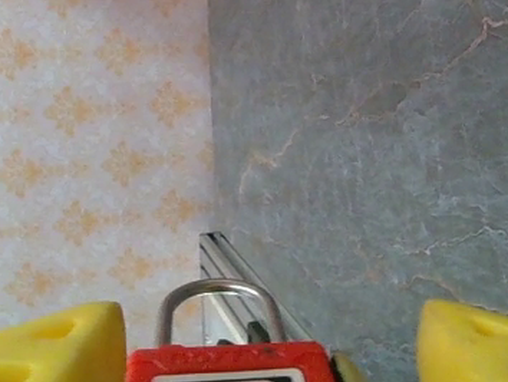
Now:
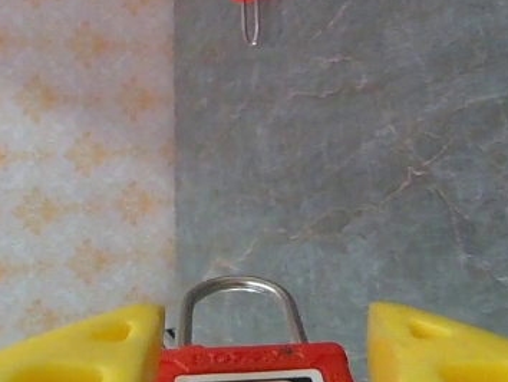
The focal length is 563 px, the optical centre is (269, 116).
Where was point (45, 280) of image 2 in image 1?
[81, 182]
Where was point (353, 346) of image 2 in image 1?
[407, 240]
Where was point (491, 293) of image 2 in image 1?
out of view
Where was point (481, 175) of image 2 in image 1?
out of view
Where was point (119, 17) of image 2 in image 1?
out of view
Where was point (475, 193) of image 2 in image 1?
out of view
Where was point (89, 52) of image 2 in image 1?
out of view
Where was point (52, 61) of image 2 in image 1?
out of view
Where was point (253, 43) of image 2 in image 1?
out of view
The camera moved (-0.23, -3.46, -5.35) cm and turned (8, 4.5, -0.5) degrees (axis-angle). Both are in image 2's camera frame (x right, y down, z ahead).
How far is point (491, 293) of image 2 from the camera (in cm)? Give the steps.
Match in image 1: out of view, so can't triangulate
Estimated depth ≈ 25.5 cm
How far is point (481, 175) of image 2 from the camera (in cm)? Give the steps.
Match in image 1: out of view, so can't triangulate
Estimated depth ≈ 26.0 cm
